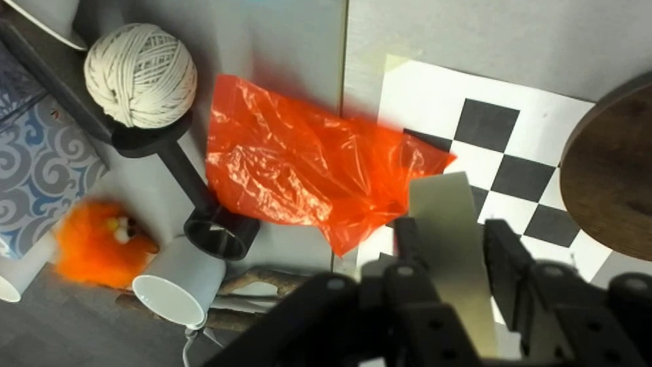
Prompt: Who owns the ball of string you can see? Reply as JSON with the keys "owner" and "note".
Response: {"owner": null, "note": "The photo can't show who owns the ball of string."}

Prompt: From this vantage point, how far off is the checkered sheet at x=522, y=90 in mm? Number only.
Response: 333

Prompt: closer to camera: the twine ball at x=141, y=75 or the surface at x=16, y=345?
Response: twine ball at x=141, y=75

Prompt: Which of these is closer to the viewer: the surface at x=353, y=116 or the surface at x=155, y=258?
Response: surface at x=353, y=116

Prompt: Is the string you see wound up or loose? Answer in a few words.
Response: Wound into a ball.

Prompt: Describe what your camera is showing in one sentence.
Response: A dark gripper reaches over a grey surface with a shiny orange-red plastic bag, a black-and-white checkered sheet, a round dark brown object, a ball of string, a white cup, a fluffy orange object and some sticks.

